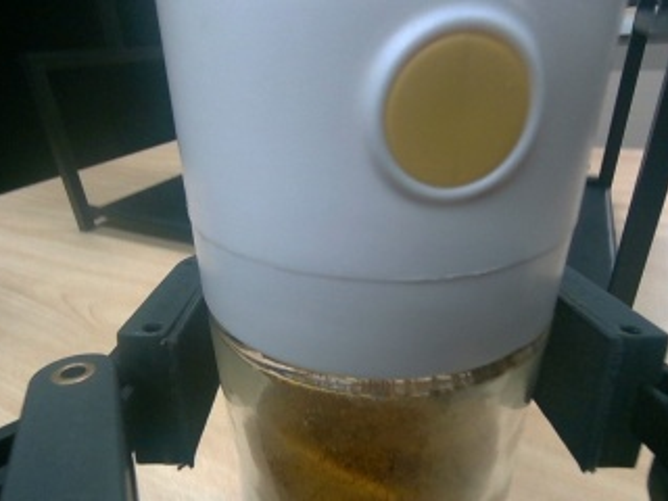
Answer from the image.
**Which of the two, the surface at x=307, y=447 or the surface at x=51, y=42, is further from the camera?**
the surface at x=51, y=42

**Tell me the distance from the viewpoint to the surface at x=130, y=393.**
69mm

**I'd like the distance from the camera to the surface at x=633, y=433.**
72mm

